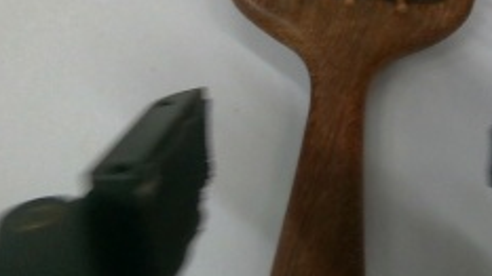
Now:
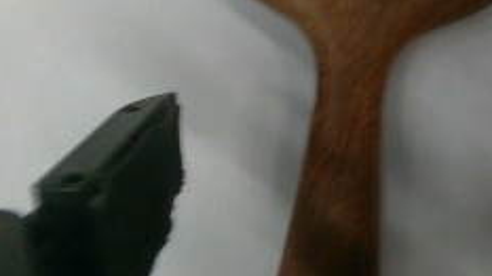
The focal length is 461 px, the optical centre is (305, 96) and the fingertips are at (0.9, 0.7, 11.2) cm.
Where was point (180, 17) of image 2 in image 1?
[203, 50]
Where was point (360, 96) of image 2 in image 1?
[345, 101]
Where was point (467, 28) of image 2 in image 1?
[432, 60]
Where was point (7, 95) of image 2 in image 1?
[57, 109]
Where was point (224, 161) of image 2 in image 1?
[234, 166]
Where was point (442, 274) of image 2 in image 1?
[419, 265]
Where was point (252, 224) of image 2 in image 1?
[254, 222]
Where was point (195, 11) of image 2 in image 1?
[215, 46]
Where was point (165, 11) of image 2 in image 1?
[192, 45]
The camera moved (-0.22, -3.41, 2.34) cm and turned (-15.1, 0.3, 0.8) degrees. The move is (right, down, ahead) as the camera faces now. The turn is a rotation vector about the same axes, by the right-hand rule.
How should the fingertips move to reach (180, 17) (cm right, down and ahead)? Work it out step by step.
In image 1: (203, 50)
Lens distortion: small
Without the rotation = (203, 50) rotated by (15.1, -0.3, -0.8) degrees = (192, -78)
Disparity in y = -78 - 17 = -95 px
Pixels from centre = -78 - 96 = -174 px
Depth = (focal length * move down - pixels from centre * move ahead) / disparity = (461 * (-3.41) - (-174) * 2.34) / (-95) = (-1572.01 - (-407.16)) / (-95) = -1164.85 / (-95) = 12.3 cm
Right of the camera = (x - centre x) * depth / focal length = (180 - 305) * 12.3 / 461 = -3.3 cm
Down from the camera = (y - centre y) * depth / focal length = (17 - 96) * 12.3 / 461 = -2.1 cm
Offset = (right, down, depth) - fingertips = (-3.3, -2.1, 12.3) - (0.9, 0.7, 11.2) = (-4.2, -2.8, 1.1) cm
Would the fingertips close on that exact spot? no
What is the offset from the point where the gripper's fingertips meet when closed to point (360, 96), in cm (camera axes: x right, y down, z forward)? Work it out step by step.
In image 1: (345, 101)
Lens distortion: small
Without the rotation = (345, 101) rotated by (15.1, -0.3, -0.8) degrees = (343, -24)
Disparity in y = -24 - 96 = -120 px
Pixels from centre = -24 - 96 = -120 px
Depth = (focal length * move down - pixels from centre * move ahead) / disparity = (461 * (-3.41) - (-120) * 2.34) / (-120) = (-1572.01 - (-280.8)) / (-120) = -1291.21 / (-120) = 10.8 cm
Right of the camera = (x - centre x) * depth / focal length = (360 - 305) * 10.8 / 461 = 1.3 cm
Down from the camera = (y - centre y) * depth / focal length = (96 - 96) * 10.8 / 461 = 0.0 cm
Offset = (right, down, depth) - fingertips = (1.3, 0.0, 10.8) - (0.9, 0.7, 11.2) = (0.4, -0.7, -0.4) cm
Would the fingertips close on that exact spot? yes
